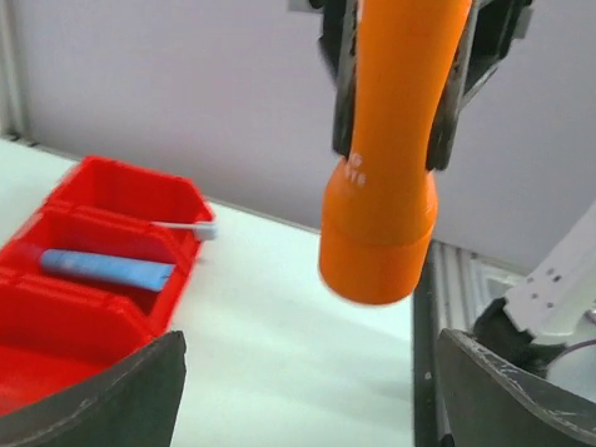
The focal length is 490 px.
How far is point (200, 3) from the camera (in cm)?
66.7
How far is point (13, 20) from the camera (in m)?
0.707
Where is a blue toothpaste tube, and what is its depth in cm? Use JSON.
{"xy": [109, 268], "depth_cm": 56.2}
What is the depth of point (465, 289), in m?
0.775
